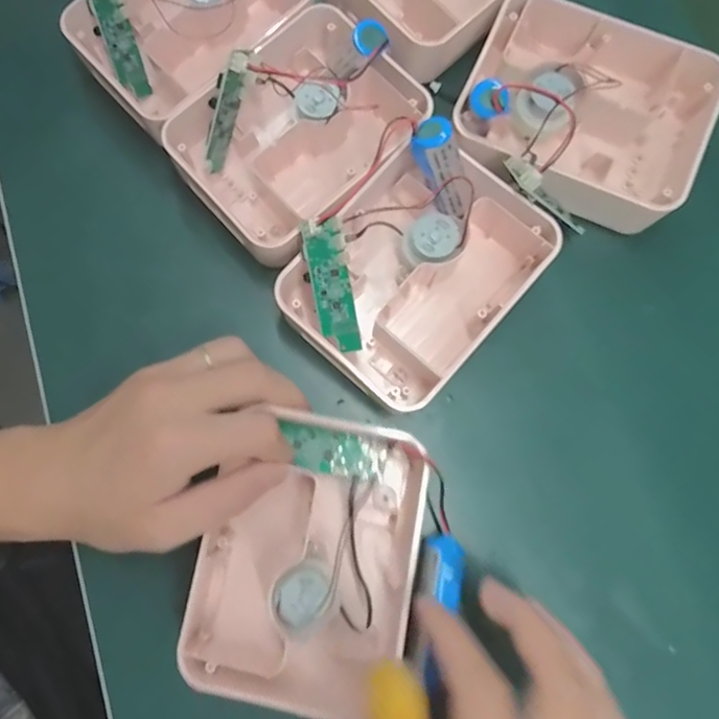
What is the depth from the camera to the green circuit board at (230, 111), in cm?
34.2
